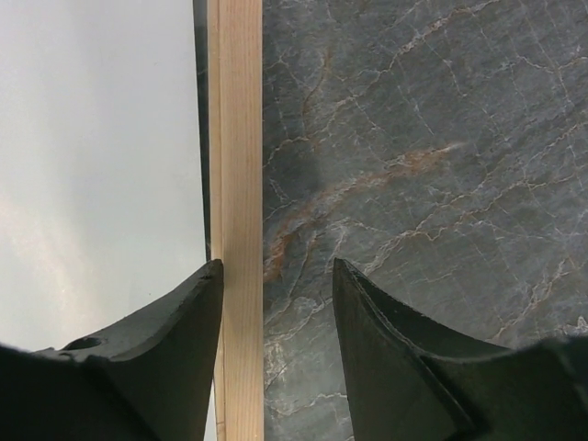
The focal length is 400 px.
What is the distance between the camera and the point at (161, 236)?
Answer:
Roughly 164 mm from the viewpoint.
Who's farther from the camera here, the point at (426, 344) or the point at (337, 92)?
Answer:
The point at (337, 92), I'd say.
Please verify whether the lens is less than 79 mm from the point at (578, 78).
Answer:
No.
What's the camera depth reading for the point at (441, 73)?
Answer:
I'd say 179 mm.
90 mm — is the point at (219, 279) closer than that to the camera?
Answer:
No.
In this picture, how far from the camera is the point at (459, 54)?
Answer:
Roughly 180 mm from the viewpoint.
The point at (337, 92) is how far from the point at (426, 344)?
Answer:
Close to 126 mm.
